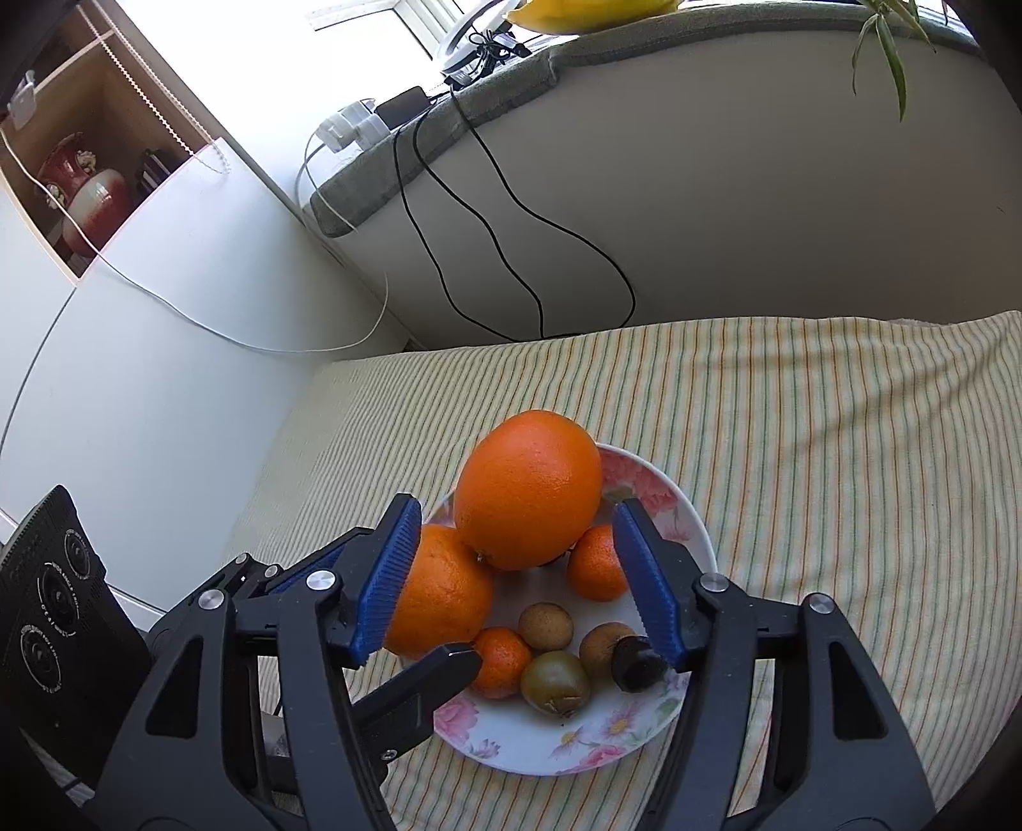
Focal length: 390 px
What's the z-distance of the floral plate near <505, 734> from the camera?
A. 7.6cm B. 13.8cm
B. 13.8cm
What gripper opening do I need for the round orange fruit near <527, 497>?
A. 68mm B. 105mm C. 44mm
A. 68mm
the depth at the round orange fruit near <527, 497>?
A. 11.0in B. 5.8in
B. 5.8in
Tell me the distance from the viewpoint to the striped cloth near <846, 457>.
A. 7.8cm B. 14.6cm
B. 14.6cm
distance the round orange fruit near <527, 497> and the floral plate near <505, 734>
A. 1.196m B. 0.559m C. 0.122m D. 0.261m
C. 0.122m
